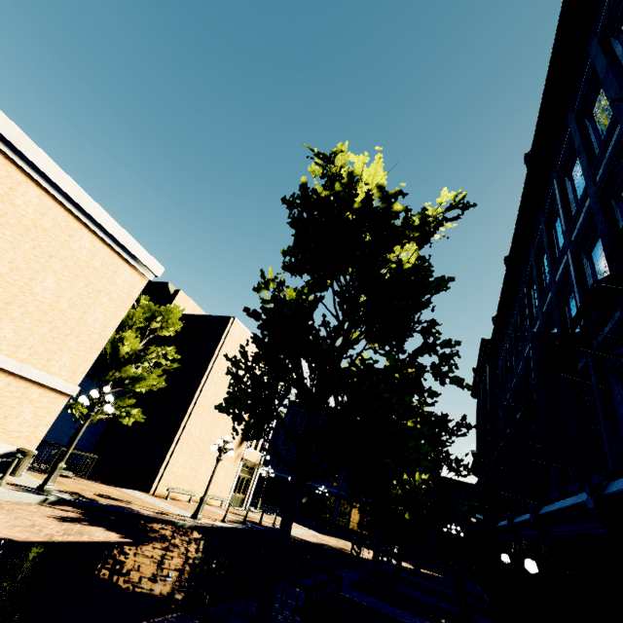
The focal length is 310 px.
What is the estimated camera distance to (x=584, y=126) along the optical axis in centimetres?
773

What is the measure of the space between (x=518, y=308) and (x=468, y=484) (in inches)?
1078

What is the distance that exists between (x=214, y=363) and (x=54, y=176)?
519 inches

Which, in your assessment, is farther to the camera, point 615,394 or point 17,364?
point 17,364

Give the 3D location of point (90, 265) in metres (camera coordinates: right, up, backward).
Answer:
(-9.84, 2.05, -13.84)

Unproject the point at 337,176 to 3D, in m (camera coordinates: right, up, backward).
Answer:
(0.70, 3.65, -8.44)

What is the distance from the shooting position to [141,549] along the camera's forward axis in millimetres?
8297

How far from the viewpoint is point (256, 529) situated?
55.1ft

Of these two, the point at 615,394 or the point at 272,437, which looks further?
the point at 272,437

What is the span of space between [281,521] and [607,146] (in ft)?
31.6

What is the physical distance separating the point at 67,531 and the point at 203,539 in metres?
5.11

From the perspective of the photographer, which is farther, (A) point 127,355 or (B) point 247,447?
(B) point 247,447

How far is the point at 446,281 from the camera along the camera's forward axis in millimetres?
6133

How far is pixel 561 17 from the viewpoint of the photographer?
7422 millimetres

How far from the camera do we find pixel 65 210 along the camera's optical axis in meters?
12.9

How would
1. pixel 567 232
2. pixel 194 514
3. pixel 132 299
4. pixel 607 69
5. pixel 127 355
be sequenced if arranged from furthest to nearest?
pixel 127 355, pixel 132 299, pixel 194 514, pixel 567 232, pixel 607 69

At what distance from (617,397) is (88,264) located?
17845mm

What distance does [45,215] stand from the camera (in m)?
12.3

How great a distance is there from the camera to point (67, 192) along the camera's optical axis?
12.7m

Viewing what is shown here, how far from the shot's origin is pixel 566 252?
8219mm

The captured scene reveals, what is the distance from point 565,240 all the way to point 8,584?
13.4 m

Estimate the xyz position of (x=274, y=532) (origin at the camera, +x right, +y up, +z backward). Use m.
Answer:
(-2.22, -13.13, -18.47)

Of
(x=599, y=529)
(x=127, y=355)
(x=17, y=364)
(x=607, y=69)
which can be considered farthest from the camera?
(x=127, y=355)
